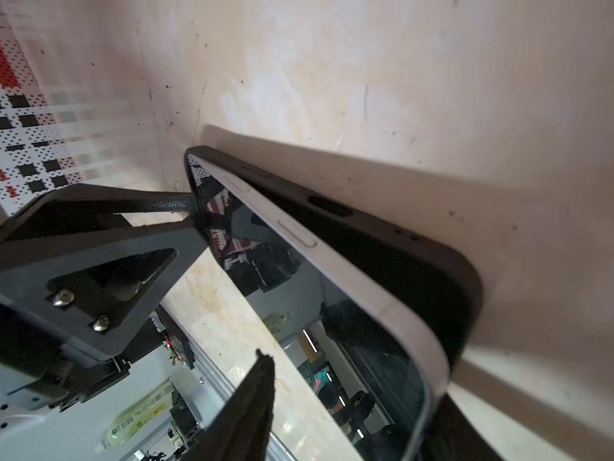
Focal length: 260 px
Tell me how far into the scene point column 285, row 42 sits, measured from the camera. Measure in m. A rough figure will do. 0.08 metres
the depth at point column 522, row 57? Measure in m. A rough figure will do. 0.04 metres
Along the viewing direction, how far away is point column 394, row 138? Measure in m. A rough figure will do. 0.07 metres
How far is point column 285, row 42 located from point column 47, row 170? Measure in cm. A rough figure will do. 72 centimetres
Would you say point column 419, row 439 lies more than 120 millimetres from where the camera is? no
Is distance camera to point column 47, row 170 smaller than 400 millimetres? no
